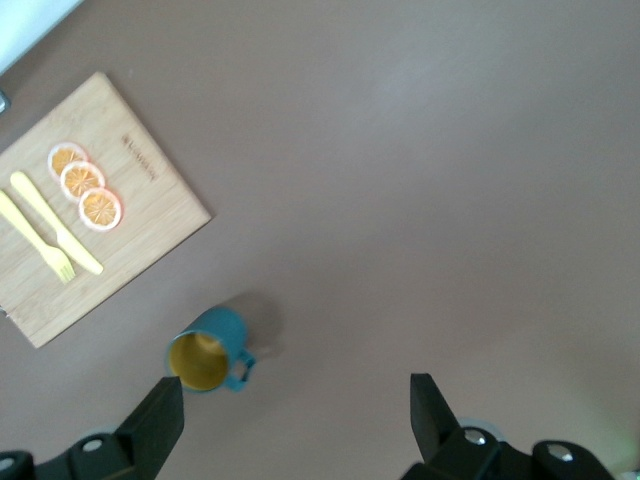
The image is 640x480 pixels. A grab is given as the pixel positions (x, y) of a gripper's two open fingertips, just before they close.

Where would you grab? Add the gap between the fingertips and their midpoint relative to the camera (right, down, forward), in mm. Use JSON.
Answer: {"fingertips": [[180, 375], [244, 356]], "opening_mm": 89, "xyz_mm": [-142, 159, 494]}

